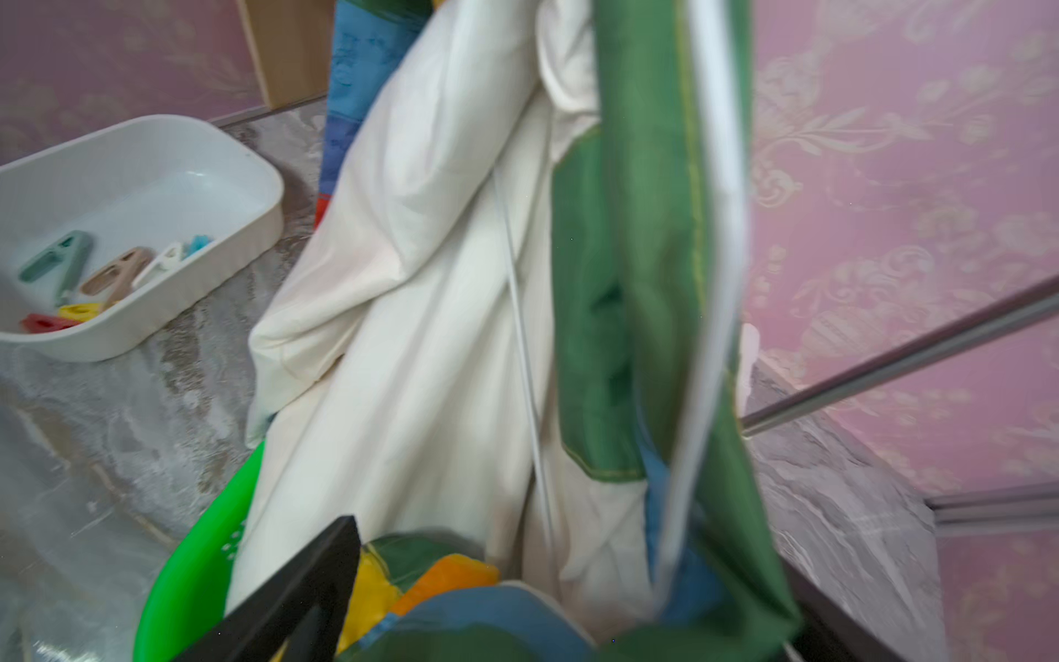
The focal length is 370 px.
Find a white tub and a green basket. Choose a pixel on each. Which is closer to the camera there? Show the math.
White tub: pixel (156, 180), depth ≈ 41.3 cm
Green basket: pixel (185, 601), depth ≈ 20.8 cm
Depths: 20.8 < 41.3
Answer: green basket
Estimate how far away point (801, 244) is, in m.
0.507
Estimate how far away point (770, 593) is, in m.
0.063
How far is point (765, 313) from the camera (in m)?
0.589
